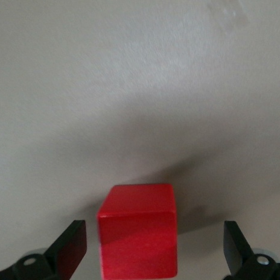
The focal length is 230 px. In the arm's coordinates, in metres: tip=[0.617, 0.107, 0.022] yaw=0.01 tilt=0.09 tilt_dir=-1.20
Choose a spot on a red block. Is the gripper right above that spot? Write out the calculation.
Red block: at (137, 230)
Going straight down, the gripper lands at: (155, 226)
Offset right in the picture: about -0.011 m
Offset up in the picture: about 0.010 m
Picture right, in the arm's axes = (cos(yaw), sin(yaw)) = (cos(0.01), sin(0.01)) = (1.000, 0.010)
Picture up, in the arm's axes = (-sin(yaw), cos(yaw)) = (-0.010, 1.000)
Move = offset right * picture right + offset up * picture up = -0.011 * (1.000, 0.010) + 0.010 * (-0.010, 1.000) = (-0.011, 0.010) m
Goal = tip + move = (0.617, 0.107) + (-0.011, 0.010) = (0.606, 0.117) m
Distance to move = sqrt((-0.011)^2 + 0.010^2) = 0.015 m
Lined up (within 0.02 m)? 0.015 < 0.02, so yes
